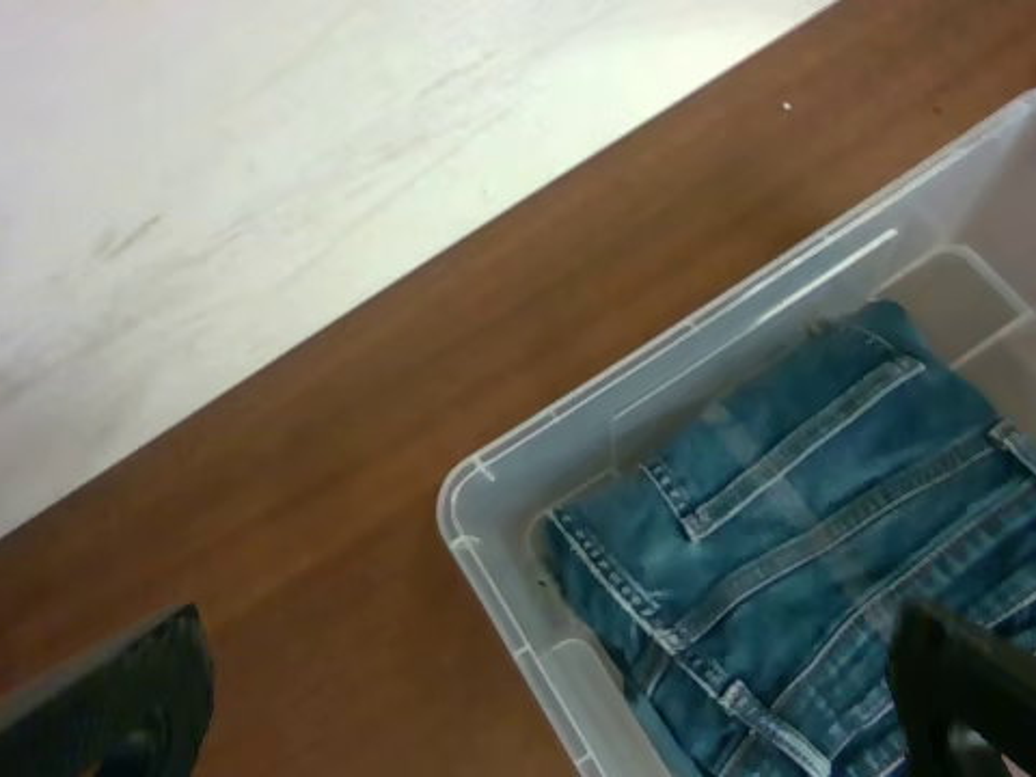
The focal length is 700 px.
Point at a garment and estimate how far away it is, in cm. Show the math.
Pixel: (847, 497)
Opposite edges: (639, 716), (1031, 443)
Apparent span = sqrt((1031 - 639)^2 + (716 - 443)^2) = 478 px
Physical span: about 22.5 cm
Depth = focal length * physical span / apparent span = 700 * 22.5 / 478 = 32.9 cm
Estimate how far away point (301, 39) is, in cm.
33.0
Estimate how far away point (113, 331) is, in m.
0.413
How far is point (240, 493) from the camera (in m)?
0.498
